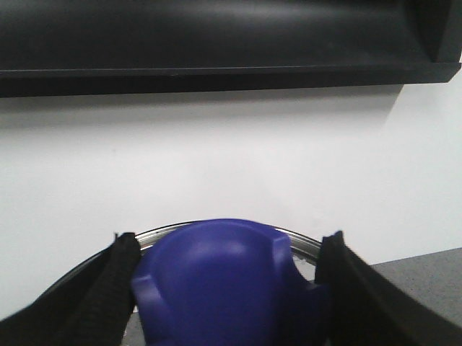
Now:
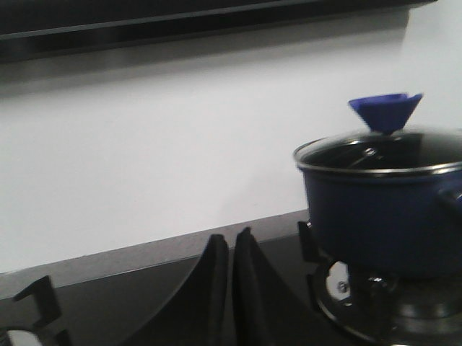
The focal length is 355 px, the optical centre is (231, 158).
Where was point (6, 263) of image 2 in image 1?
out of view
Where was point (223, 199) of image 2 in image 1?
hidden
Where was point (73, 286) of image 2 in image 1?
out of view
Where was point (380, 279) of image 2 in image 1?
out of view
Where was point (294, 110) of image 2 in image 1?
[249, 183]
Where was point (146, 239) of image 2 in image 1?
hidden
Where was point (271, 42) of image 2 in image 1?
[233, 99]
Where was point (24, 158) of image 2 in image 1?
out of view
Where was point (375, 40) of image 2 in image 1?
[358, 110]
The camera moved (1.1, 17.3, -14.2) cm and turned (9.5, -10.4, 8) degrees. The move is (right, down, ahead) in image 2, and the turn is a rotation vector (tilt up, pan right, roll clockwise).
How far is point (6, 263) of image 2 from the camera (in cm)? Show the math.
Same point in image 1: out of view, so can't triangulate
Depth ≈ 54.3 cm
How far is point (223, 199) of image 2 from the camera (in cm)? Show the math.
Same point in image 1: hidden, so can't triangulate
Depth ≈ 58.0 cm
